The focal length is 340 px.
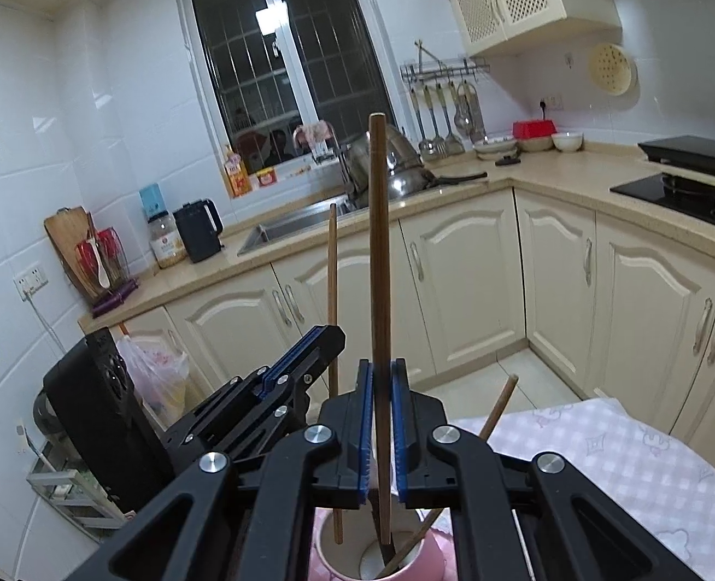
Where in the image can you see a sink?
(292, 227)

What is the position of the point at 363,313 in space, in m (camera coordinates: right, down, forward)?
(0.021, 0.078, 1.152)

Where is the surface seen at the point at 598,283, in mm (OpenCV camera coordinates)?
(659, -15, 756)

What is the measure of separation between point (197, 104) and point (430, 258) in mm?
1251

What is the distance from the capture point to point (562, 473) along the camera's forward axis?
0.058 meters

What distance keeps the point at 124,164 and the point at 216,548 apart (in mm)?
1709

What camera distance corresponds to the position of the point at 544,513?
0.169ft

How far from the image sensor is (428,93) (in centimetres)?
138.8

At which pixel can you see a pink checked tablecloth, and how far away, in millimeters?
(626,467), 223 millimeters

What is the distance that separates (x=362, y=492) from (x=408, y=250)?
105.3cm

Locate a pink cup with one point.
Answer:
[407,576]

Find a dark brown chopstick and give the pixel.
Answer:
(378,232)

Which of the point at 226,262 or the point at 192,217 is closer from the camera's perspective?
the point at 226,262

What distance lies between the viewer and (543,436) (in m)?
0.308

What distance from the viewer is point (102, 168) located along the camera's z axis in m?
1.122

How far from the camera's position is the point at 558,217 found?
2.793 feet

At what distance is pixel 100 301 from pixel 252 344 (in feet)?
2.234

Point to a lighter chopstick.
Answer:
[332,276]

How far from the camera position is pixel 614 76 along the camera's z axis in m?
0.796

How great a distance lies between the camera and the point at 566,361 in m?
1.052

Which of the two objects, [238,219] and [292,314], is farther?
[238,219]

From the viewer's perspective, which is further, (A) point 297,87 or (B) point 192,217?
(A) point 297,87
